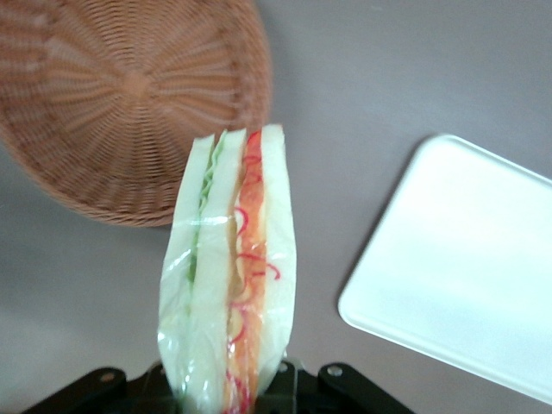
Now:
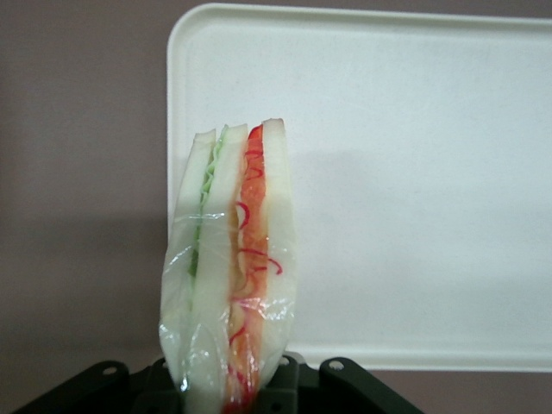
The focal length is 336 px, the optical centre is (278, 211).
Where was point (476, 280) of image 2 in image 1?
[522, 337]
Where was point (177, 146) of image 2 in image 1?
[395, 199]
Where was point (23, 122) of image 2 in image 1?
[311, 149]
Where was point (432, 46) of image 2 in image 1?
out of view
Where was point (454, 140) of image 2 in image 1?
out of view
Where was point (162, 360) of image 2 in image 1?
on the gripper
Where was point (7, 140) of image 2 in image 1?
[297, 156]
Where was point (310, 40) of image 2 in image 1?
[502, 169]
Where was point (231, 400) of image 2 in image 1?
moved
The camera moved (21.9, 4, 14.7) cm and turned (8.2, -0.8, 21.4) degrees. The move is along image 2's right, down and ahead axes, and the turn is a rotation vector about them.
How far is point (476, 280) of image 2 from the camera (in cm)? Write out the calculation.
In image 1: (522, 337)
Lens distortion: small
With the camera's turn undone = (522, 337) rotated by (-8.2, 0.8, -21.4) degrees = (581, 288)
Parallax in x = 581 - 476 = 105 px
Pixels from centre = 581 - 278 = 303 px
Depth = (focal length · move right - pixels from centre · move ahead) / parallax = (336 · 21.9 - 303 · 14.7) / 105 = (7358.4 - 4454.1) / 105 = 2904.3 / 105 = 27.7 cm
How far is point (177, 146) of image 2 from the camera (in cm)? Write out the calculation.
In image 1: (395, 199)
Lens distortion: small
With the camera's turn undone = (395, 199) rotated by (-8.2, 0.8, -21.4) degrees = (396, 203)
Parallax in x = 396 - 177 = 219 px
Pixels from centre = 396 - 278 = 118 px
Depth = (focal length · move right - pixels from centre · move ahead) / parallax = (336 · 21.9 - 118 · 14.7) / 219 = (7358.4 - 1734.6) / 219 = 5623.8 / 219 = 25.7 cm
